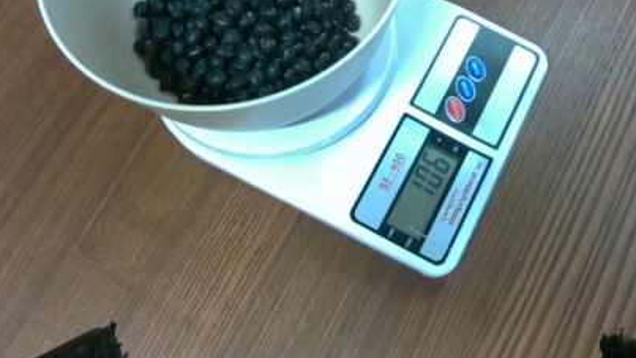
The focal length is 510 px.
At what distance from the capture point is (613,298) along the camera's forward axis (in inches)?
10.34

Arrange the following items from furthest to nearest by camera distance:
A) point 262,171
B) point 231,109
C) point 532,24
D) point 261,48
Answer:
point 532,24 > point 262,171 > point 261,48 > point 231,109

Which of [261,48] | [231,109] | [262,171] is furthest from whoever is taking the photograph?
[262,171]

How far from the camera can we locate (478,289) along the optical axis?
273 mm

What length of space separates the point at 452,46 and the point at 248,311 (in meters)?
0.19

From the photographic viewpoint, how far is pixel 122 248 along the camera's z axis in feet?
1.00

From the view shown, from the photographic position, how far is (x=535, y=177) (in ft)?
0.94

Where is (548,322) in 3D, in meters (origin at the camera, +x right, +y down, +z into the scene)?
(0.124, 0.077, 0.263)

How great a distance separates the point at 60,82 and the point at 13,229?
0.313 feet

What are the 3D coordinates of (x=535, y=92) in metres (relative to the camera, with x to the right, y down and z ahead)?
(0.127, -0.051, 0.286)

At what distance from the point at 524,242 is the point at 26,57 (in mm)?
333

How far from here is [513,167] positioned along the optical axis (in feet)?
0.95

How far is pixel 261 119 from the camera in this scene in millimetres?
225

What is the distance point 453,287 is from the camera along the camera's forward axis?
0.901 ft

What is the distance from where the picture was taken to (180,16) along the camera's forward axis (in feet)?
0.91

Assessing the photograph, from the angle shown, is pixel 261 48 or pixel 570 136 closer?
pixel 261 48

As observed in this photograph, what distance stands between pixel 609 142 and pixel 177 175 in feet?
0.85

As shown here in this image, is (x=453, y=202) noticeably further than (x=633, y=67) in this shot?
No

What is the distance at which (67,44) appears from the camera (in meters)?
0.23

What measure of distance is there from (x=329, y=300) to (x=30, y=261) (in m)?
0.17

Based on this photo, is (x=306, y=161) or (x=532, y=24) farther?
(x=532, y=24)

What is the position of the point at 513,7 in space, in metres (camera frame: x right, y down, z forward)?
(0.128, -0.113, 0.322)

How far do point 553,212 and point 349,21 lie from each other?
0.16 meters
